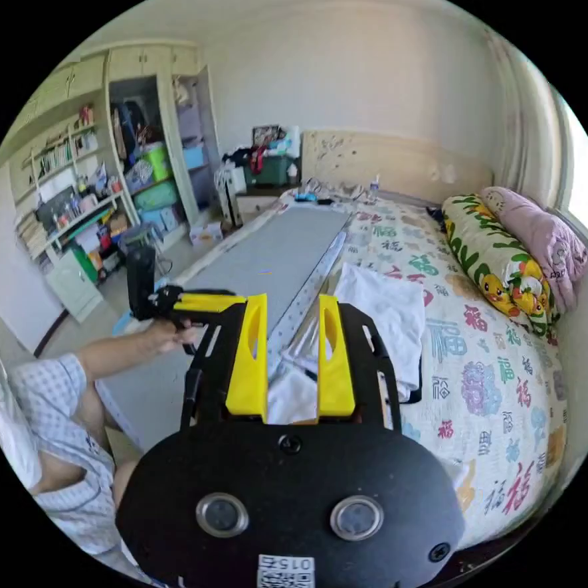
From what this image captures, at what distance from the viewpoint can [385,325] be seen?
505mm

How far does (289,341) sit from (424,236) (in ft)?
3.811

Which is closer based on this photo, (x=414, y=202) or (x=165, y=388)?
(x=165, y=388)

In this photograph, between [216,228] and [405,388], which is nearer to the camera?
[405,388]

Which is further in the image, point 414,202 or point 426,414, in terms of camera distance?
point 414,202

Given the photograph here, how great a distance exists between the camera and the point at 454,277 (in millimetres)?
760

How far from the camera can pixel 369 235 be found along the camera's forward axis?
3.514 feet

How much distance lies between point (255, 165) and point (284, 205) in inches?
32.51

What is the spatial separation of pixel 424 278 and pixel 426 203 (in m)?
1.465

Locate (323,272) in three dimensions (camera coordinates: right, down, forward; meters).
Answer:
(0.127, -0.092, 0.796)

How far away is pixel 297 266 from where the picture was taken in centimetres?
84.0

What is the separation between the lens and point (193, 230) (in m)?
2.162

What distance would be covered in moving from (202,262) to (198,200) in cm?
252.6

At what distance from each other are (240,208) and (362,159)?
147.3 cm

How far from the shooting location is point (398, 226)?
1169 millimetres

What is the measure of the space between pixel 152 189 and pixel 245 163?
1276mm

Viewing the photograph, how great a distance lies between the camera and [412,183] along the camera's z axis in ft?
5.174

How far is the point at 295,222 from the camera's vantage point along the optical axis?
48.43 inches

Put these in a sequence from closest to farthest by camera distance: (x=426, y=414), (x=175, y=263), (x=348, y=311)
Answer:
(x=348, y=311)
(x=426, y=414)
(x=175, y=263)

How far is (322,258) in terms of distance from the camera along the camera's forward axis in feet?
2.876

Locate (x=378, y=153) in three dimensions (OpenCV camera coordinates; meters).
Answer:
(0.874, -1.481, 1.545)

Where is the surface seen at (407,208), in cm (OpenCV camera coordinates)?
(104.6, -79.6, 146.4)

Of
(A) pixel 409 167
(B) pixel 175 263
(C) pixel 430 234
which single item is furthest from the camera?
(B) pixel 175 263
